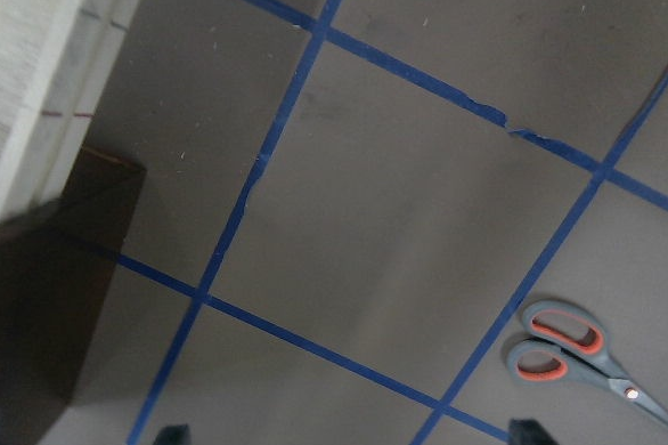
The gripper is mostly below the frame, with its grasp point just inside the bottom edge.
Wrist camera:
Distance of the scissors at column 581, row 359 from the lens? No need to be exact. Tell me briefly.
=> About 45 cm from the camera.
Is the scissors at column 581, row 359 leftward or rightward of the gripper? Tell me briefly.
=> Right, that's it.
